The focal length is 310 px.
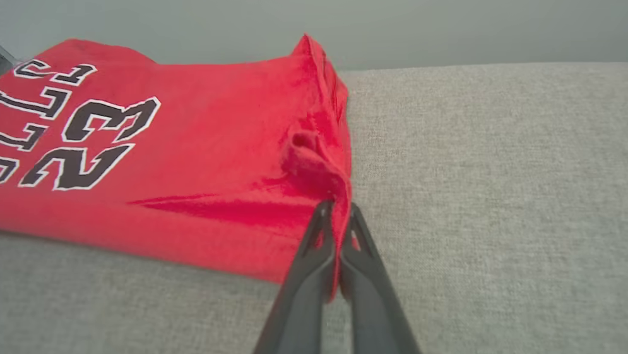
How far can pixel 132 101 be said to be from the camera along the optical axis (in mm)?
219

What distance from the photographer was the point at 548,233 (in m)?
0.13

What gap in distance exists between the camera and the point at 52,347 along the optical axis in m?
0.14

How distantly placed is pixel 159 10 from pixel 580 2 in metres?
0.49

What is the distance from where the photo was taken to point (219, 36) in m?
0.42

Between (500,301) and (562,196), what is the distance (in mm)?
62

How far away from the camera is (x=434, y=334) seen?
4.58 inches

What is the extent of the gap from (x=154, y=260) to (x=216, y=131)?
7.8 cm

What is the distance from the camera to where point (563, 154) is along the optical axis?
153 mm

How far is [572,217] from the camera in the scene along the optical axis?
0.437 feet

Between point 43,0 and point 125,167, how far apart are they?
42.9cm

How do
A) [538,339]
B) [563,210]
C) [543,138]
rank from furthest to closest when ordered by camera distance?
[543,138]
[563,210]
[538,339]

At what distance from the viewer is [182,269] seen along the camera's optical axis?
0.486 feet

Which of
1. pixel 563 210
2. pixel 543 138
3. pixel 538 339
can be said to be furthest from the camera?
pixel 543 138

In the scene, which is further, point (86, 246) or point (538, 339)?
point (86, 246)

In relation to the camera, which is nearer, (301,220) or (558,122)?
(301,220)

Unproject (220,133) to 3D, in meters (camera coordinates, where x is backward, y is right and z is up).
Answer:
(-0.183, -0.054, 0.025)

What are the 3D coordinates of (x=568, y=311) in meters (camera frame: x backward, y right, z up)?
(-0.113, 0.099, -0.053)

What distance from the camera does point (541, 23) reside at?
1.088 ft

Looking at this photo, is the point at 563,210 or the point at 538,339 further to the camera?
the point at 563,210

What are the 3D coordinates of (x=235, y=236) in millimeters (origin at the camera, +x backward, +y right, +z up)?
(-143, -36, -27)

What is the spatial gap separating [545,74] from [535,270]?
0.14m

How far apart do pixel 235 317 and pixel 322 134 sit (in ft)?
0.31
